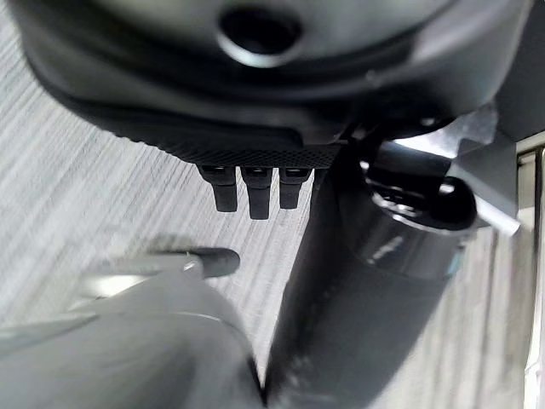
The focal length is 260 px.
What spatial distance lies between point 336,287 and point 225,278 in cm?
55.9

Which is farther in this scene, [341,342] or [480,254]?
[480,254]

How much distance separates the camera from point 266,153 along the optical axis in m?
0.08

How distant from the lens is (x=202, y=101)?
0.06 meters

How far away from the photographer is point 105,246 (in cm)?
52.5

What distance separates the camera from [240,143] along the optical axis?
70 mm

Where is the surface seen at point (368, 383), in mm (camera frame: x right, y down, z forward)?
(22, 44, 70)

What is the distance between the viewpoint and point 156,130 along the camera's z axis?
65 mm

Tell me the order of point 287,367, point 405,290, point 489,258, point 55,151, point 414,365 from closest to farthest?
point 405,290, point 287,367, point 55,151, point 414,365, point 489,258

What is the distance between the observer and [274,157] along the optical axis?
7.8cm

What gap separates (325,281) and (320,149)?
0.04 metres

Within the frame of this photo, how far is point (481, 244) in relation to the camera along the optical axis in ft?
2.97

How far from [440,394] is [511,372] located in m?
0.22

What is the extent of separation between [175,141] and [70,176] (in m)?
0.61

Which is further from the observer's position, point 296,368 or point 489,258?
point 489,258

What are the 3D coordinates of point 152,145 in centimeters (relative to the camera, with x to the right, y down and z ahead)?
(-3.8, -2.0, 7.5)

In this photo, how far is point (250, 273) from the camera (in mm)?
606

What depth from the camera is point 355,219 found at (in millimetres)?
56

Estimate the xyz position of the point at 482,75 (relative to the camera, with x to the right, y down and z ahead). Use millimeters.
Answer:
(36, -25, 47)

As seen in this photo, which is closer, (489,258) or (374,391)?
(374,391)

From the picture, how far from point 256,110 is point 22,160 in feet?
2.21

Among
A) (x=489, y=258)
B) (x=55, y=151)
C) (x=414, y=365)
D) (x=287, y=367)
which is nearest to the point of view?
(x=287, y=367)

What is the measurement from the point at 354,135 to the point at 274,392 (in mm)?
86
